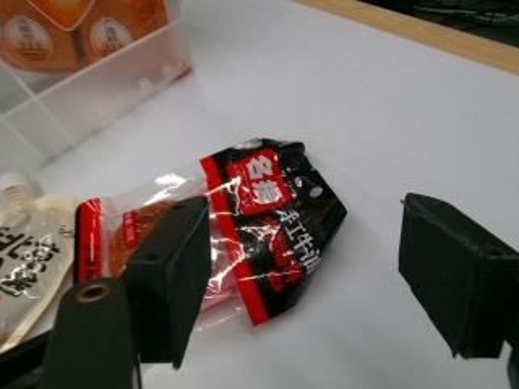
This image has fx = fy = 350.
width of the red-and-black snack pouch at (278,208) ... 66 mm
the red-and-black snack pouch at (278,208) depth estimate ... 204 mm
